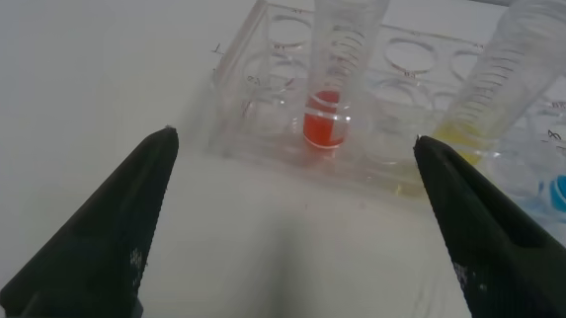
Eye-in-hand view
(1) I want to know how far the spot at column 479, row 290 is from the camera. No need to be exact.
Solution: 8 cm
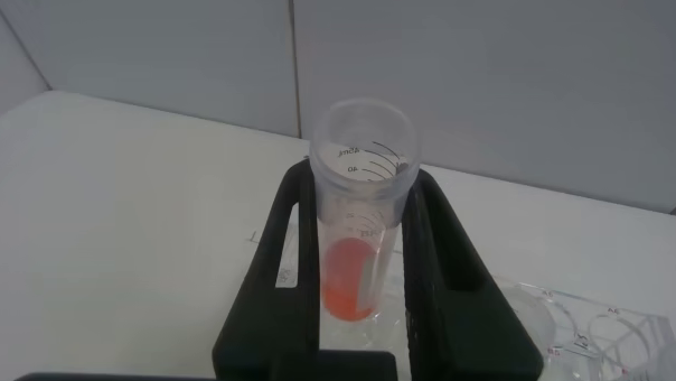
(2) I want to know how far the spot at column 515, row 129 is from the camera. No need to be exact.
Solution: 36 cm
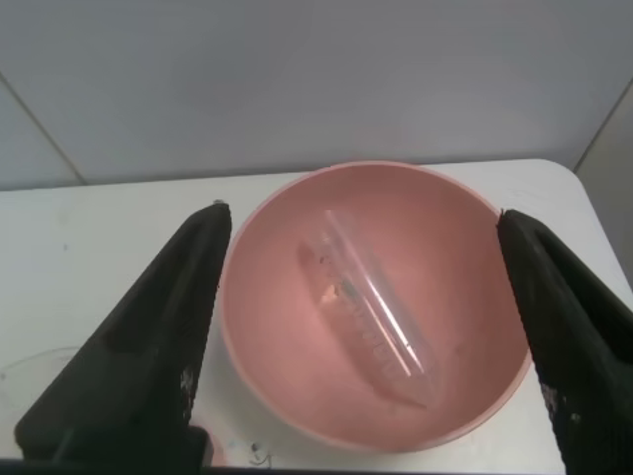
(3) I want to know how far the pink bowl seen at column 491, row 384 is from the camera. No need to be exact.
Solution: 19 cm
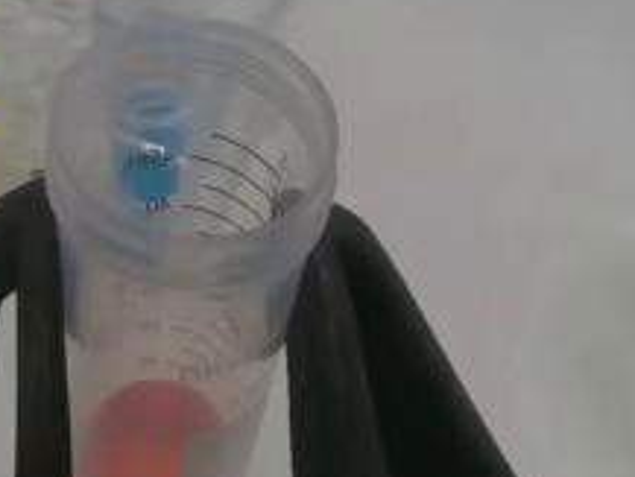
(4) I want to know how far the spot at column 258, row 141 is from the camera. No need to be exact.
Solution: 12 cm
